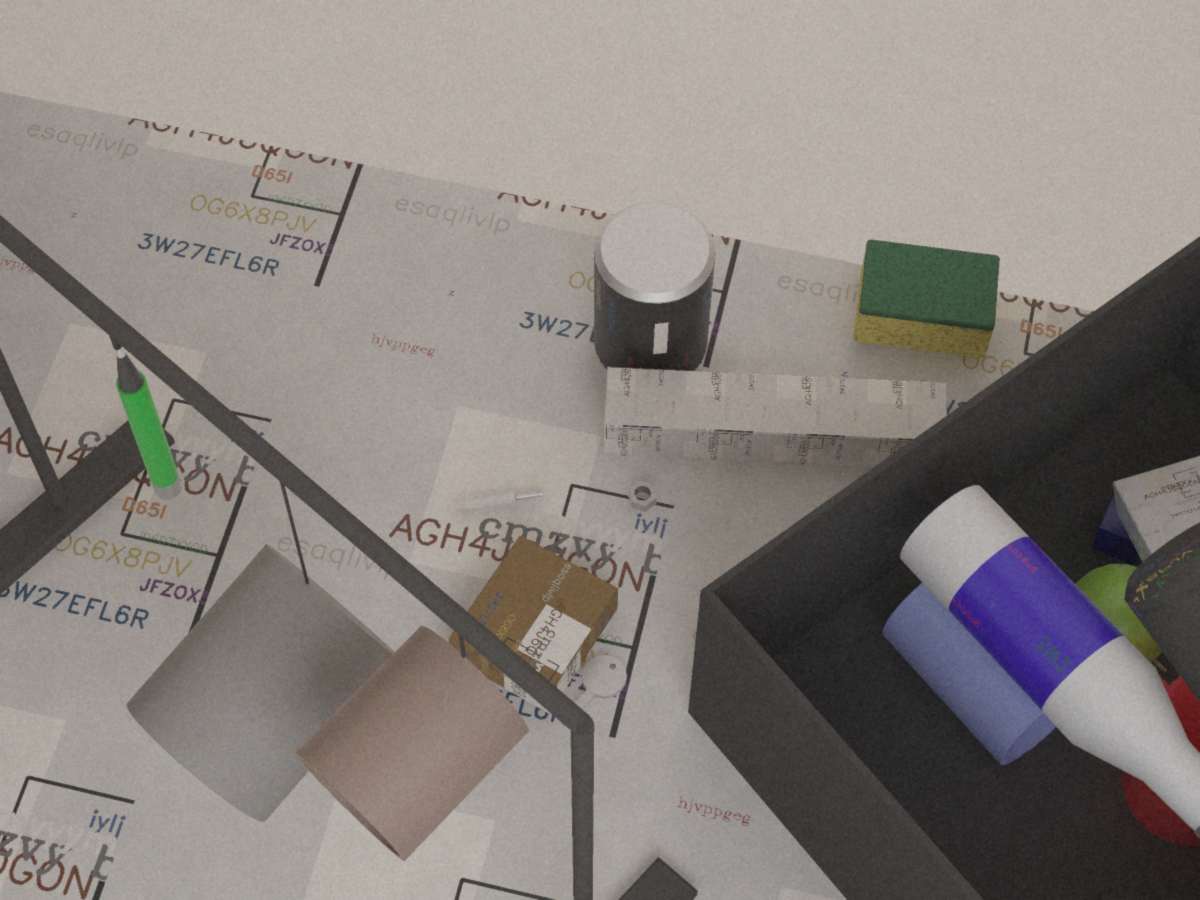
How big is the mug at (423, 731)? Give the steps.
Physical span: about 8.1 cm
Edges: (347, 809), (481, 673)
Span in pixels = sqrt((481 - 347)^2 + (809 - 673)^2) = 191 px
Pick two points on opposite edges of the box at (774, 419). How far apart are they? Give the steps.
Physical span: about 5.5 cm
Edges: (773, 462), (777, 375)
Span in pixels = sqrt((777 - 773)^2 + (462 - 375)^2) = 87 px
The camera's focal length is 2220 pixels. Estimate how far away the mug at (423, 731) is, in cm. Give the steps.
Distance from the camera = focal length * physical span / span in pixels = 2220 * 8.1 / 191 = 94.1 cm
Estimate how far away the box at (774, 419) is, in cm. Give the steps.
Distance from the camera = focal length * physical span / span in pixels = 2220 * 5.5 / 87 = 140.3 cm
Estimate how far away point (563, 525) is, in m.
1.382
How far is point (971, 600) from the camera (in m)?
1.198
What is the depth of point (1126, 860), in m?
1.276
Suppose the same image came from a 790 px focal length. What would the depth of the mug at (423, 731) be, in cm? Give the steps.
Distance from the camera = focal length * physical span / span in pixels = 790 * 8.1 / 191 = 33.5 cm
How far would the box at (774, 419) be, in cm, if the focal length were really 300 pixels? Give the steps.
Distance from the camera = focal length * physical span / span in pixels = 300 * 5.5 / 87 = 19.0 cm
